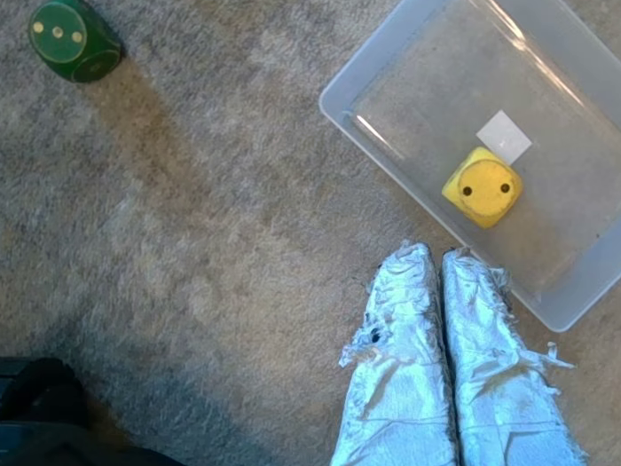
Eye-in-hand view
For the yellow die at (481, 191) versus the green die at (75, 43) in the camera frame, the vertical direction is down.
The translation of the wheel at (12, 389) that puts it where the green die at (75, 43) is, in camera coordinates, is 5 cm to the right, 27 cm up and 1 cm back.
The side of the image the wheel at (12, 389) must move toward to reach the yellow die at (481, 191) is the right.
